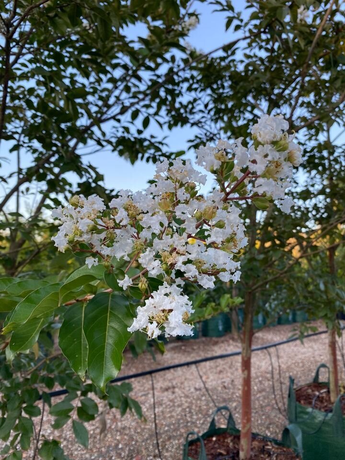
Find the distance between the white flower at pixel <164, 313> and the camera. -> The depth is 45.3 cm.
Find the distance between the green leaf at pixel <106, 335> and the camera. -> The depth is 46.3 cm.
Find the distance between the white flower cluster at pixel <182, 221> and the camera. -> The depth is 49.0 cm.
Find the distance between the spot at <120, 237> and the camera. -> The depth is 48.6 cm.
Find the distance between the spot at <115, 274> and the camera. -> The depth is 48.9 cm.
